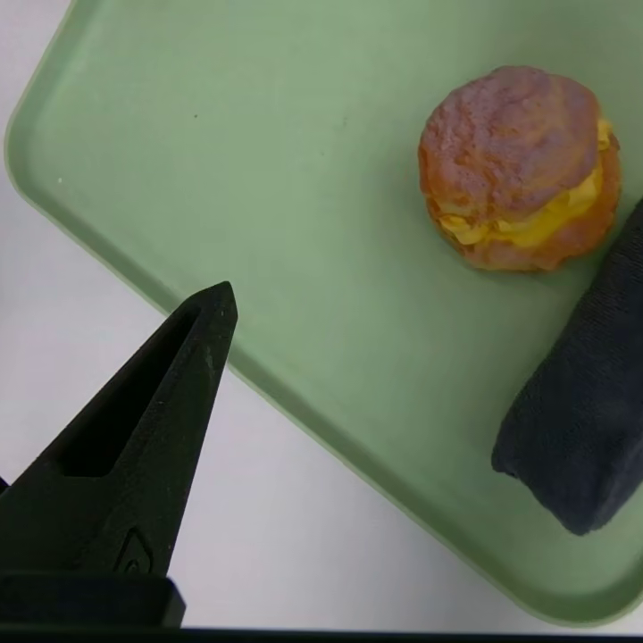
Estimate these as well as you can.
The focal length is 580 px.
(1) Tell me if the round pastry at (521,172) would slide into a 10 centimeters opening without touching the sides. True or false?
Solution: True
(2) Depth of the round pastry at (521,172) from the viewer? Use centimetres. Use a full sentence.
Solution: The camera's distance to the round pastry at (521,172) comes out to 19.2 centimeters.
(3) which one is more distant the green tray at (219,119) or the cloth at (608,400)
Use a full sentence.
Solution: Of the green tray at (219,119) and the cloth at (608,400), the one with the larger depth is the green tray.
